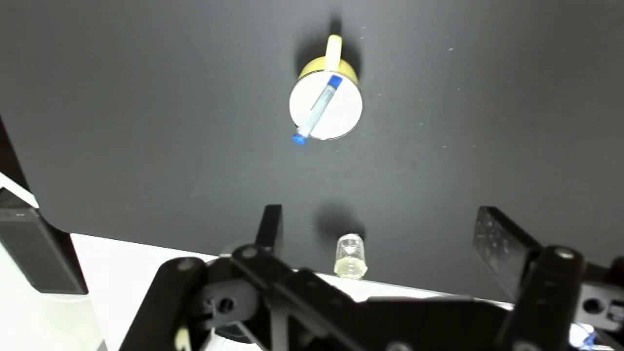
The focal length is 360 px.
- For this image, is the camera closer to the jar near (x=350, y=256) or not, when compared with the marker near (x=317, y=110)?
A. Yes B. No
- B. No
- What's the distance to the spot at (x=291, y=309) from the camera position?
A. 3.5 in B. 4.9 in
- A. 3.5 in
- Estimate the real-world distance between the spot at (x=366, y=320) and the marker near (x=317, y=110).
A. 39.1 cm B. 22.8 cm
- A. 39.1 cm
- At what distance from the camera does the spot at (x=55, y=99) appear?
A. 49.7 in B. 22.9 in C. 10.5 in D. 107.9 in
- B. 22.9 in
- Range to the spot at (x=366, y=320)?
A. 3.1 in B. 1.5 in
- A. 3.1 in
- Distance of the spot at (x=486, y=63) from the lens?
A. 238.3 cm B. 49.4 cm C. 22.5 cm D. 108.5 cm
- B. 49.4 cm
